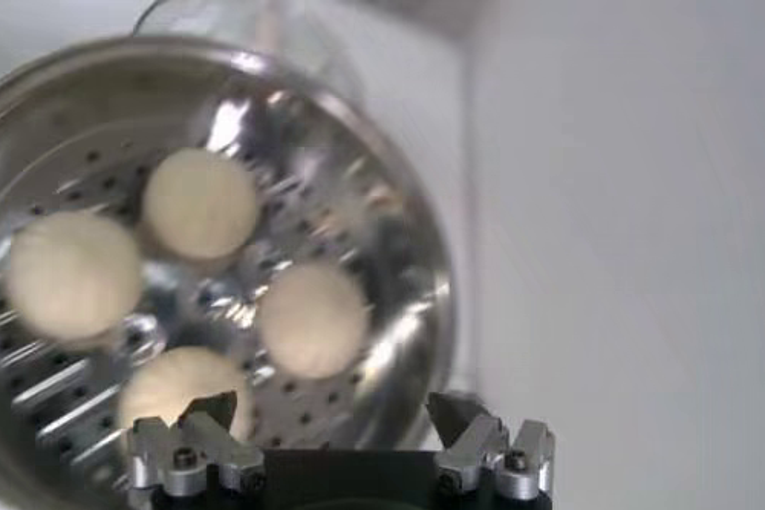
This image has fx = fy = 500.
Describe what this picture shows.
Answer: A robot gripper is open above a perforated metal pan holding four round, cream-coloured bun-like items, with a plain pale surface to the right.
How wide is the baozi at (199,202) from the gripper's point of view? Reply in plain English.
Answer: roughly 73 millimeters
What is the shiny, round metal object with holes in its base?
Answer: It looks like a stainless steel steamer basket or pan.
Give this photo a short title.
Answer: Pale buns in a metal steamer
